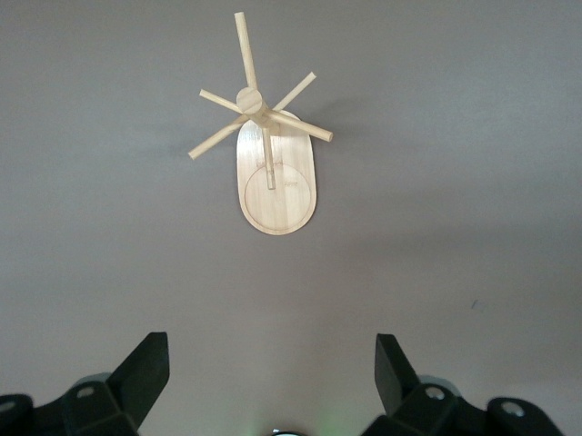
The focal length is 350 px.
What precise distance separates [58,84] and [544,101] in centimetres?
83.9

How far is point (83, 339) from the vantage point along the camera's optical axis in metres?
0.688

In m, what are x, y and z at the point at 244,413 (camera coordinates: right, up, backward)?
(-0.101, -0.390, -0.712)

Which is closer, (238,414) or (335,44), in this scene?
(335,44)

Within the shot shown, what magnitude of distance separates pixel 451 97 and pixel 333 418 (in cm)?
65.1

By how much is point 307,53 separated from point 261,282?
415 mm

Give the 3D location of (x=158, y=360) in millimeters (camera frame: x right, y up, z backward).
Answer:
(-54, -56, -141)

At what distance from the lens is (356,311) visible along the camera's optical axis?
2.196ft

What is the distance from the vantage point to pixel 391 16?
58.1 centimetres

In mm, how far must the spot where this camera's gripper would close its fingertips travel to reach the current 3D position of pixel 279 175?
477

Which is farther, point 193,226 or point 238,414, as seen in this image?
point 238,414

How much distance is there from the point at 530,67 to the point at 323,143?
14.62 inches

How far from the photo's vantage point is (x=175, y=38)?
592 millimetres

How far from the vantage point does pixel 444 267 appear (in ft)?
2.138

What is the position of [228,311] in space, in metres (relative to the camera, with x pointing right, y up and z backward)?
(-0.125, -0.171, -0.674)

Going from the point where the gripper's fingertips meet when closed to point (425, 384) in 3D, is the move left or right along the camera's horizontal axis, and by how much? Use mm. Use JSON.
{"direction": "right", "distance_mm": 52}

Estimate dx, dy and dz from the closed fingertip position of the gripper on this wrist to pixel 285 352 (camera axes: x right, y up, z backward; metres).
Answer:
(-0.005, -0.194, -0.523)

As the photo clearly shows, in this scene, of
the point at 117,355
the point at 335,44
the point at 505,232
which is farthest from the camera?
the point at 117,355

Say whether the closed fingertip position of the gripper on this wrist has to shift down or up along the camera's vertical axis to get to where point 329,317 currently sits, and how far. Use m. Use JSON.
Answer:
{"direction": "down", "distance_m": 0.120}

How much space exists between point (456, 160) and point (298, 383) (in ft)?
1.699

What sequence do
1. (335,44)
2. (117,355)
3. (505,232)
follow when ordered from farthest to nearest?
(117,355), (505,232), (335,44)

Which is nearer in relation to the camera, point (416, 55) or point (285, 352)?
point (416, 55)

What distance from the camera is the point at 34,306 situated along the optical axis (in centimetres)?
67.7

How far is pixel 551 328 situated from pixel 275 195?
58.5cm

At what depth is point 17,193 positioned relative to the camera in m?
0.640

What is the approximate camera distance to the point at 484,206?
0.631m

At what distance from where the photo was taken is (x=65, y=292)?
67.2 centimetres
